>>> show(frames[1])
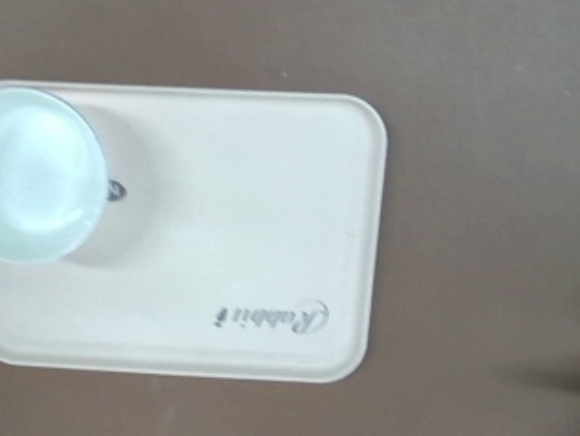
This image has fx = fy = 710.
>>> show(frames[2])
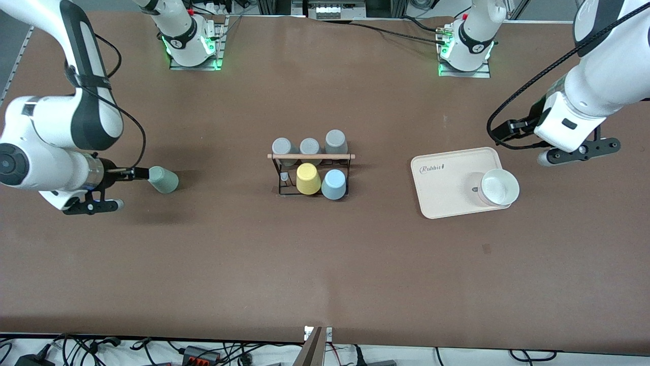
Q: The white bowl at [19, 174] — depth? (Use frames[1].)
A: 49.7cm.
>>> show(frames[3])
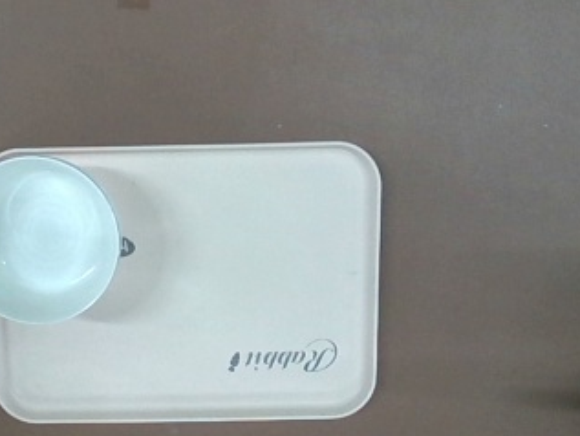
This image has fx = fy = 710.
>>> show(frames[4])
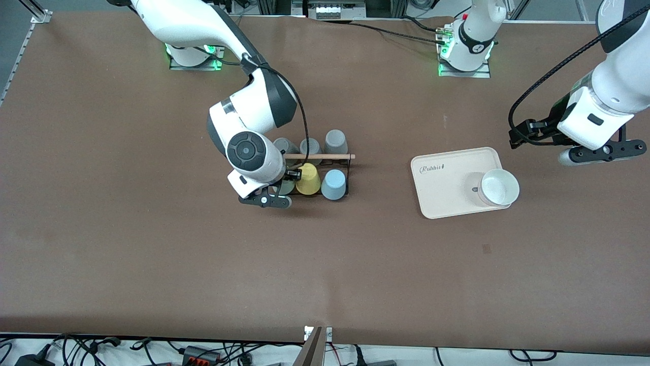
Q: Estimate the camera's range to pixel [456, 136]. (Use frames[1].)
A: 53.9cm.
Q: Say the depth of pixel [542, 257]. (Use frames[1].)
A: 56.3cm.
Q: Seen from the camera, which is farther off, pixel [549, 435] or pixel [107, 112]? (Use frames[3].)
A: Pixel [549, 435].
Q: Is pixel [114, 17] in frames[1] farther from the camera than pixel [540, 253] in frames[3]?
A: No.
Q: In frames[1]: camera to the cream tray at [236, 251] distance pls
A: 54.1cm.
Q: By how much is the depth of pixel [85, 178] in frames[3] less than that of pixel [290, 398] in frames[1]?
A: 8.5cm.
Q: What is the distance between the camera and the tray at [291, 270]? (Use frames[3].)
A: 56.1cm.
